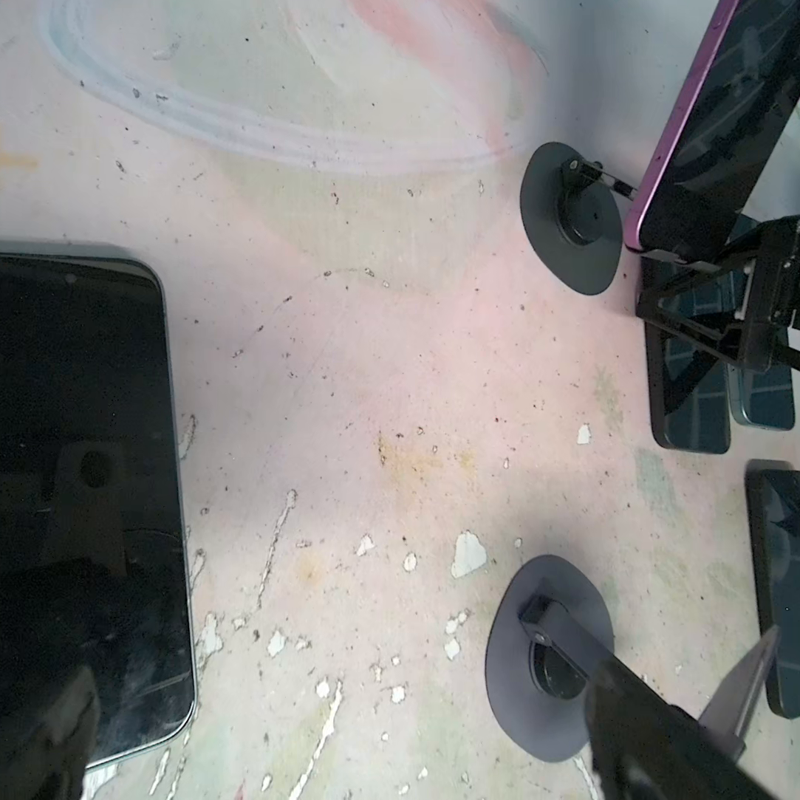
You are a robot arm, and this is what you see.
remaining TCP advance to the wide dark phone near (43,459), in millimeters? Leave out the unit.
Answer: 68
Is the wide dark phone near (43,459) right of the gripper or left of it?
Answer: left
